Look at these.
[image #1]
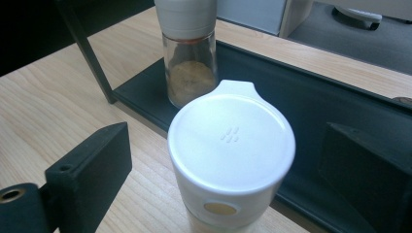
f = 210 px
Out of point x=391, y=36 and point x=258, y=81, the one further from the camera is point x=391, y=36.
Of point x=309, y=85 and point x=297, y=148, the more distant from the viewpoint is point x=309, y=85.
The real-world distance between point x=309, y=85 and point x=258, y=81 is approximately 81 millimetres.
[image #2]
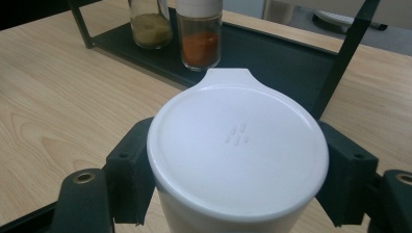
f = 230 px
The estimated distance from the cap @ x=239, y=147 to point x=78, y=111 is 303 millimetres.
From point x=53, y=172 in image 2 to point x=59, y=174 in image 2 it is 8 millimetres.
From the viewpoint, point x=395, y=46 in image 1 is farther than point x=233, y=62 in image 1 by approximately 1193 millimetres.
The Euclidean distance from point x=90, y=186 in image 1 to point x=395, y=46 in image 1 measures 2182 millimetres.
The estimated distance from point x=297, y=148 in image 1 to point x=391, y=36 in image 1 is 2093 millimetres.
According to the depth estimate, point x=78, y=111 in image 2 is 311 millimetres from the camera.
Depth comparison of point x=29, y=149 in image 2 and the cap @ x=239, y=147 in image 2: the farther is point x=29, y=149 in image 2.
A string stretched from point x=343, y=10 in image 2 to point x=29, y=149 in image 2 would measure 1730 millimetres.
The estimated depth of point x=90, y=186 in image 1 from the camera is 67 millimetres.
